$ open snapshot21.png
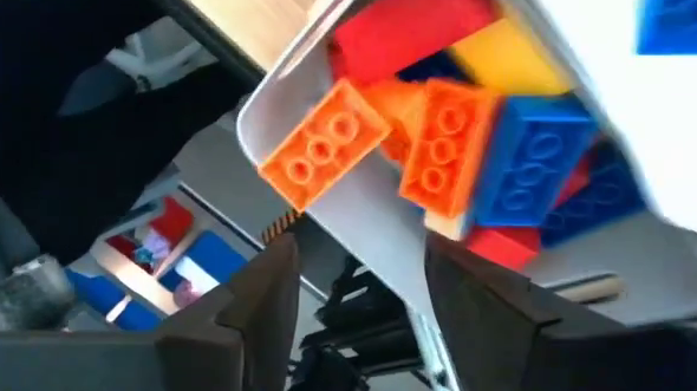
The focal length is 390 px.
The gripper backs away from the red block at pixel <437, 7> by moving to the left.
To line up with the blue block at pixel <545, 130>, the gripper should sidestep right.
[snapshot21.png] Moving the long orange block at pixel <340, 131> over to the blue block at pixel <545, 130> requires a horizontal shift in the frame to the right.
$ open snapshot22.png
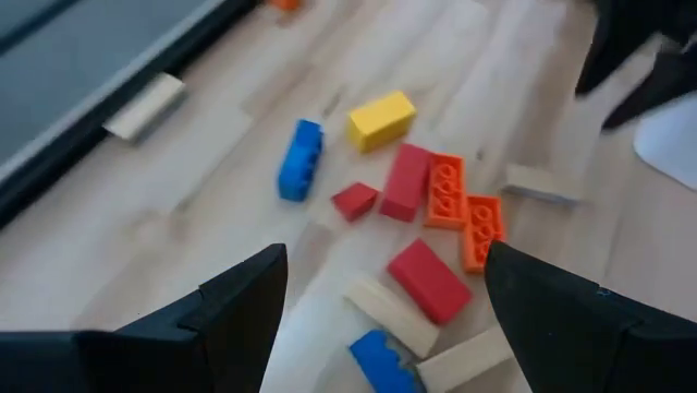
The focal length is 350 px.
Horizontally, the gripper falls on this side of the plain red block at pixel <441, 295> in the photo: left
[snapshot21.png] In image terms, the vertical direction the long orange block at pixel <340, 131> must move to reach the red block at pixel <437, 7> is up.
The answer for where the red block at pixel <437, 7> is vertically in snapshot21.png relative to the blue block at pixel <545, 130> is up.
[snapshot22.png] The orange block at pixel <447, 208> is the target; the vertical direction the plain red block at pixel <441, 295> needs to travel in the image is up.
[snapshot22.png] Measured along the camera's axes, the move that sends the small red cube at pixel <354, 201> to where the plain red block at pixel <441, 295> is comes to 6.5 cm to the right, 7.0 cm down and 4.0 cm back.
